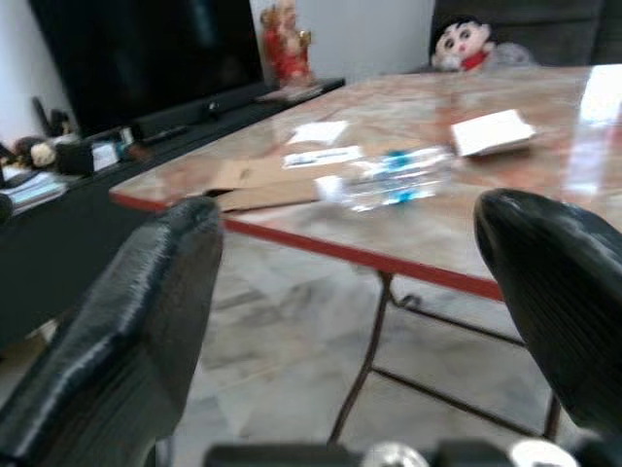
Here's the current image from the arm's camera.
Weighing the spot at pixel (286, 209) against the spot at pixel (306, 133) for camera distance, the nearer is the spot at pixel (286, 209).
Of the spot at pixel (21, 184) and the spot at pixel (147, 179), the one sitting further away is the spot at pixel (21, 184).
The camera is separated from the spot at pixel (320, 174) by 486 millimetres.
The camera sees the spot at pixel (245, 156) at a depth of 644 millimetres.
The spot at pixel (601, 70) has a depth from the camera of 827 millimetres.
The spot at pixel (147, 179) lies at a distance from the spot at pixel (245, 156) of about 158 millimetres.
